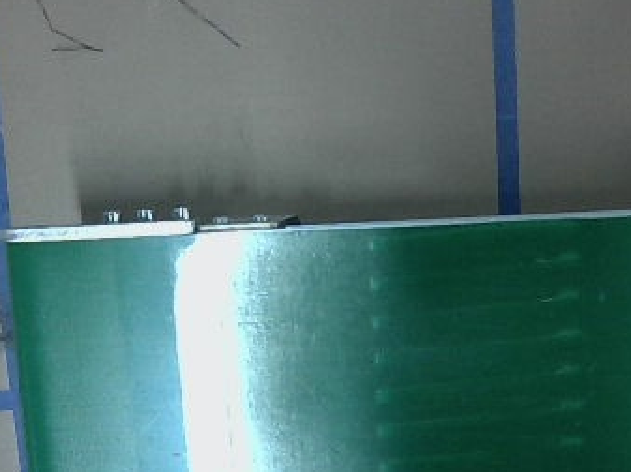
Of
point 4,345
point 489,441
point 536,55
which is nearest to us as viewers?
point 489,441

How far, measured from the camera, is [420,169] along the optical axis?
16.15 inches

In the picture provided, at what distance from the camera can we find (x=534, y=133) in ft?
1.329

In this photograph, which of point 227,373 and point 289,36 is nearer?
point 227,373

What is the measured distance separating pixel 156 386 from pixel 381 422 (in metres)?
0.093

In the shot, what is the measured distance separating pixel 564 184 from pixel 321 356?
0.147 metres

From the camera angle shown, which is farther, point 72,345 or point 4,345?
point 4,345

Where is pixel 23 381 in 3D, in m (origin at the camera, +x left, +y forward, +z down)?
(0.121, 0.359, 0.060)

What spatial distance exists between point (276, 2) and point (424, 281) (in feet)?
0.510

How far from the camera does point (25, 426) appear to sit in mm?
360

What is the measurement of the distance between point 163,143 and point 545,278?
0.191 m

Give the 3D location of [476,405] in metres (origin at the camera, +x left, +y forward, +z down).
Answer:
(-0.065, 0.344, 0.068)

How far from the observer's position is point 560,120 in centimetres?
40.4

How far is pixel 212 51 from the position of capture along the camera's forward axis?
41.6 centimetres

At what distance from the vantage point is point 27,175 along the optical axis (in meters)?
0.426

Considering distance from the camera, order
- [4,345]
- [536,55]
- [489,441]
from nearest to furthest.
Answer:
[489,441] → [536,55] → [4,345]

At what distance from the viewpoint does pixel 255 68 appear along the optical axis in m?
0.415

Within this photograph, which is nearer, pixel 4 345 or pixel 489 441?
pixel 489 441

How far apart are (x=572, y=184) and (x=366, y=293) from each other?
124 millimetres

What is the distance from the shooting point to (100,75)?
1.383 feet

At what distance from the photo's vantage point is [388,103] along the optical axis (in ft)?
1.346

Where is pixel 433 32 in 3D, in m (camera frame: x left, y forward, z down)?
(-0.054, 0.407, -0.093)

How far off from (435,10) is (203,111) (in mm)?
117
